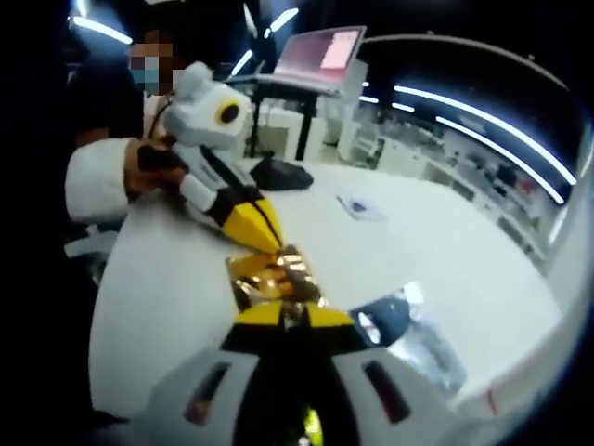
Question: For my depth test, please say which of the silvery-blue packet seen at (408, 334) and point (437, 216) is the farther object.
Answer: point (437, 216)

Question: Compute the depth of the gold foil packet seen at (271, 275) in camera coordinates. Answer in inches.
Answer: 5.8

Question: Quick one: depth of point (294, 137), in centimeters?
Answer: 178.8

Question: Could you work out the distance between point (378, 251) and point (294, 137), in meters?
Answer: 1.793

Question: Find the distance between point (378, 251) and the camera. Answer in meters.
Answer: 0.209

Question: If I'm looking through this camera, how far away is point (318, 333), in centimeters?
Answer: 7.8

